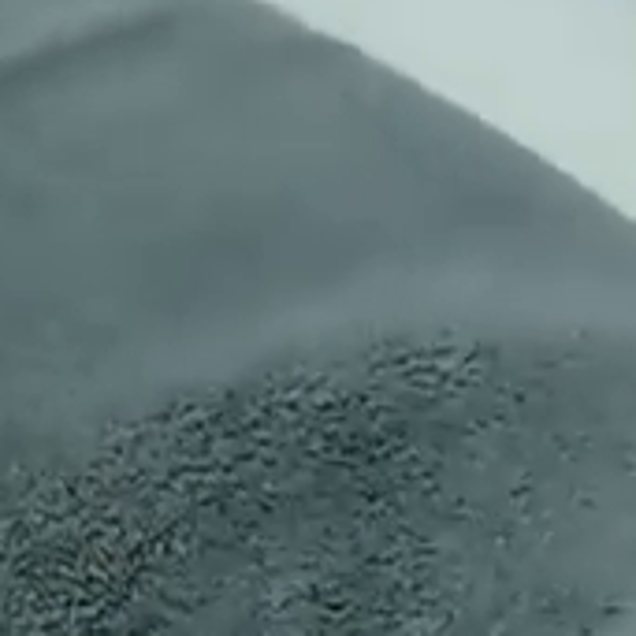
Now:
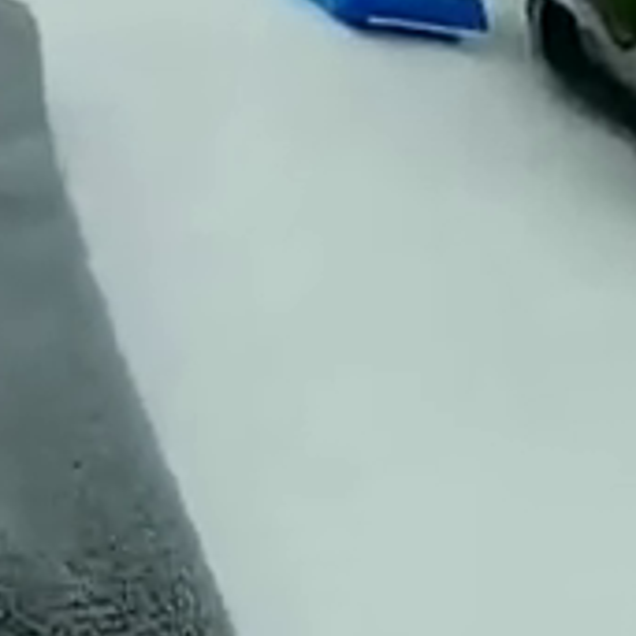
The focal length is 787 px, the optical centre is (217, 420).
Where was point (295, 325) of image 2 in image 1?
out of view
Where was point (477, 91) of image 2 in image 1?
out of view
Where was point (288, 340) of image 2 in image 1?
out of view
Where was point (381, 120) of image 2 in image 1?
out of view
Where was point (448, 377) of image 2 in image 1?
out of view
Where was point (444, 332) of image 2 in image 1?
out of view
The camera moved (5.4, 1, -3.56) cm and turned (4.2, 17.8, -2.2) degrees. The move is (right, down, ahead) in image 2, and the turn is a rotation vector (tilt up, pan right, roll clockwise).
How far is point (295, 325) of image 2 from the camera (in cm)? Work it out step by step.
Same point in image 1: out of view, so can't triangulate
Depth ≈ 25.2 cm
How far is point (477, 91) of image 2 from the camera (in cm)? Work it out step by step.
Same point in image 1: out of view, so can't triangulate
Depth ≈ 41.6 cm
